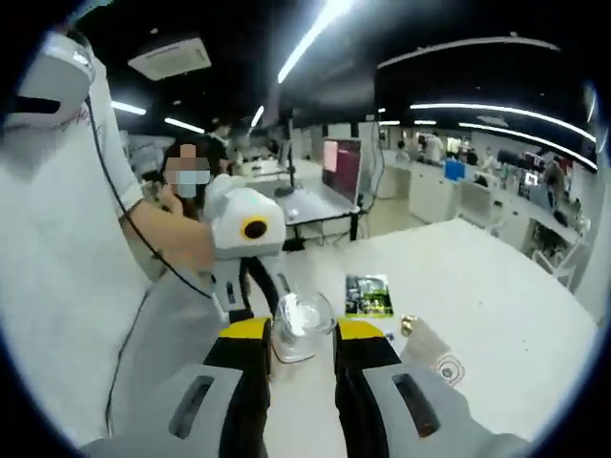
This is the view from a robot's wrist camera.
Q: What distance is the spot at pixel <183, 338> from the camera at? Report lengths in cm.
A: About 35.5 cm
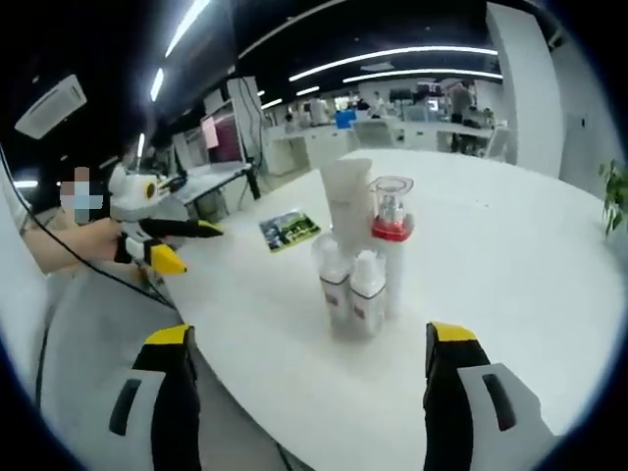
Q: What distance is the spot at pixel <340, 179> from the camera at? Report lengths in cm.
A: About 20.0 cm
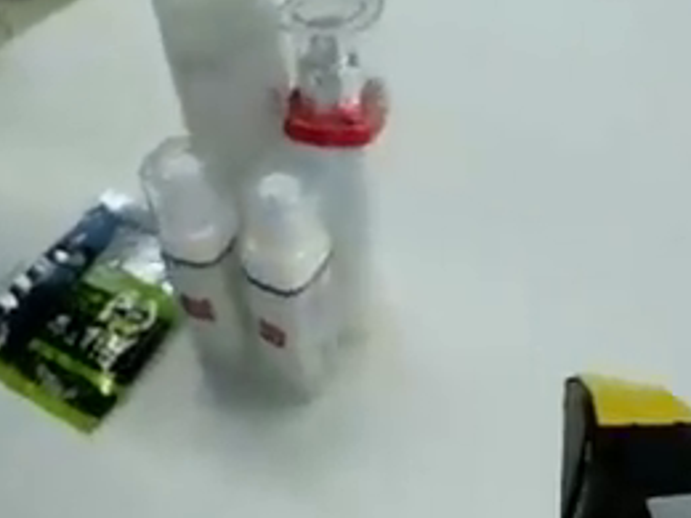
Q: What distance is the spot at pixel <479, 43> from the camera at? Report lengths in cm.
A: About 52.7 cm
